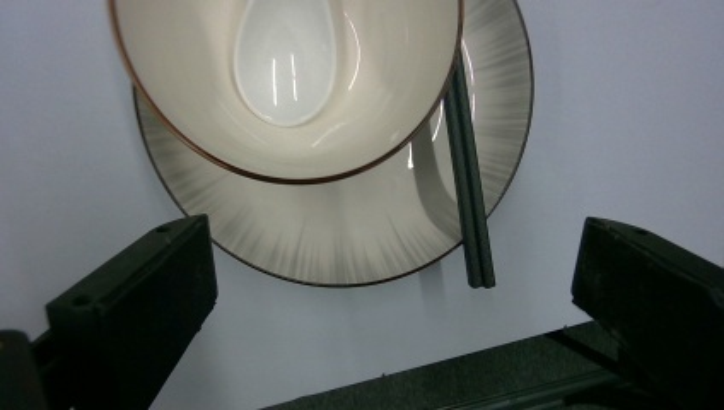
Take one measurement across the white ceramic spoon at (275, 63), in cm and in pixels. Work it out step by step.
True size ≈ 4.4 cm
Opposite edges: (234, 63), (335, 63)
Apparent size = 335 − 234 = 101 px
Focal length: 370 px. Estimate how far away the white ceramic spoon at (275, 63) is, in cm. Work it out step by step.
Depth = focal length × true size ÷ apparent size = 370 × 4.4 ÷ 101 = 16.1 cm
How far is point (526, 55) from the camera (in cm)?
17.7
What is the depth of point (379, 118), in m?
0.162
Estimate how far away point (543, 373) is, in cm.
112.5
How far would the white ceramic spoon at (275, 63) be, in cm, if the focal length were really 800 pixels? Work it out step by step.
Depth = focal length × true size ÷ apparent size = 800 × 4.4 ÷ 101 = 34.9 cm
